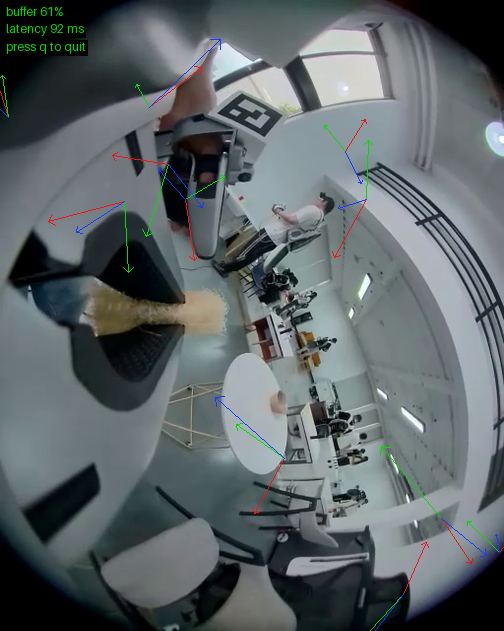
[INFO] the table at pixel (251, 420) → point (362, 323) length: 6.06 meters
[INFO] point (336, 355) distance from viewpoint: 5.69 meters
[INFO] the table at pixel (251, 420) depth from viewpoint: 0.47 meters
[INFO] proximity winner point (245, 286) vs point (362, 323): Point (245, 286)
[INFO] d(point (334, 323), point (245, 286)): 4.45 meters
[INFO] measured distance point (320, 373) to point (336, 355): 1.01 meters
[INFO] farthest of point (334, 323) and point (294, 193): Point (334, 323)
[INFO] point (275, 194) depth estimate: 2.39 meters
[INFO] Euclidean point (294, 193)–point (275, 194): 0.40 meters
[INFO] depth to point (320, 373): 5.86 meters
